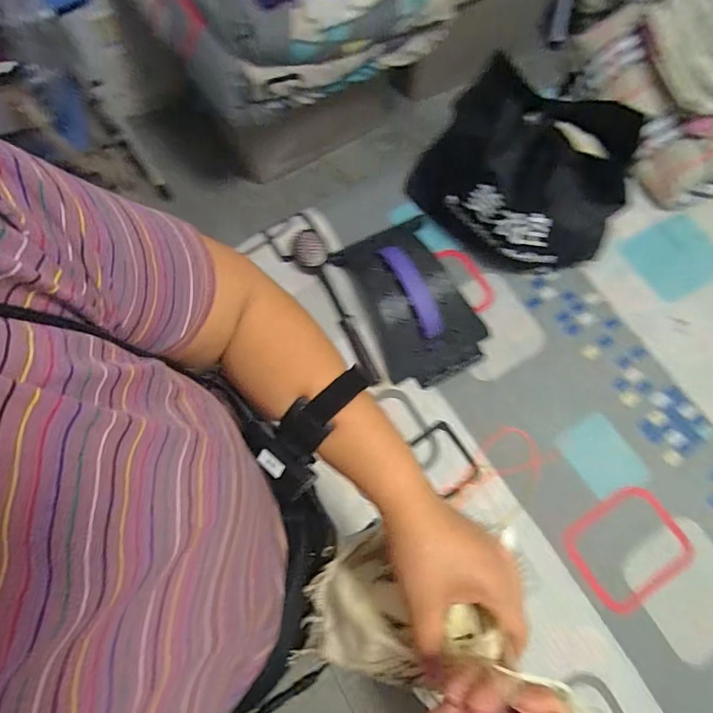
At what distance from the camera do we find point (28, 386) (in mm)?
152

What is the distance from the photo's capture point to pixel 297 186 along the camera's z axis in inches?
67.43

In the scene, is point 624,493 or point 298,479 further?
point 624,493

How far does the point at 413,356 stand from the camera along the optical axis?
86.6 cm

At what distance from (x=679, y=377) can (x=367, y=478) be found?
0.896 meters

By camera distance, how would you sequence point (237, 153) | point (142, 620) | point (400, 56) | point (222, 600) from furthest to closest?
1. point (237, 153)
2. point (400, 56)
3. point (222, 600)
4. point (142, 620)

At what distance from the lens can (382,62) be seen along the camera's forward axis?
1.288m

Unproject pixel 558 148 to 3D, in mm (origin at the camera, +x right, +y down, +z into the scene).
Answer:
(359, -369, 766)

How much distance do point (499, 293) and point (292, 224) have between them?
1.600 ft

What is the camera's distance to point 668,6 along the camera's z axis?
2.934ft

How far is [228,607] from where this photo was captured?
248 millimetres

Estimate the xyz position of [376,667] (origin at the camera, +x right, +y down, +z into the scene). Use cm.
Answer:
(1.6, 24.8, 34.5)

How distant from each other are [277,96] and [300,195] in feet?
1.752

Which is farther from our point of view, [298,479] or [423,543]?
[298,479]

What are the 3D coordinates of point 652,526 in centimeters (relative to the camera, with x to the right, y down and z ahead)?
(55.8, 32.1, 81.6)

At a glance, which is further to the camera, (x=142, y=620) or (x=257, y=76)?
(x=257, y=76)

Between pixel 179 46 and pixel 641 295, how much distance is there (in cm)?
132.1

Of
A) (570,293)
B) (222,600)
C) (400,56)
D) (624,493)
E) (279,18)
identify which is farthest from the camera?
(400,56)

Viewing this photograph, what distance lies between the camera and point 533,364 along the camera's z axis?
0.899m

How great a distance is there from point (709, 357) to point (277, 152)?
153.6 cm

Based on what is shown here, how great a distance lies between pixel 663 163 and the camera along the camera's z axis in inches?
37.67

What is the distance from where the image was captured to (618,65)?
997 mm

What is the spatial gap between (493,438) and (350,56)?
106.6cm
